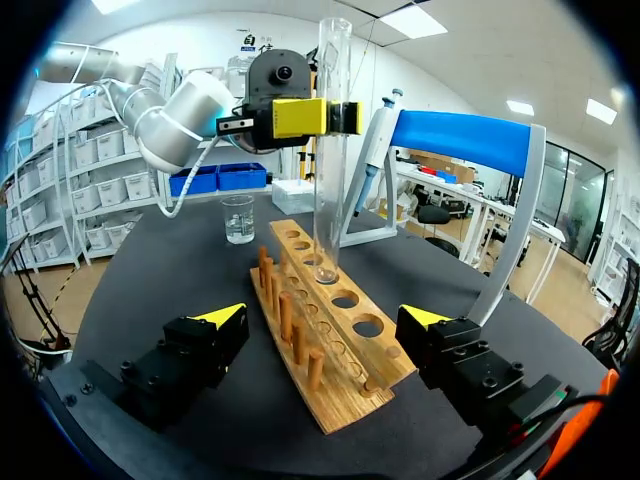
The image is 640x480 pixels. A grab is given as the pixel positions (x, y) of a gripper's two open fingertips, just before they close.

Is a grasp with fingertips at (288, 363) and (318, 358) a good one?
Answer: No

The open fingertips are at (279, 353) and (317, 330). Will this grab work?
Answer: Yes

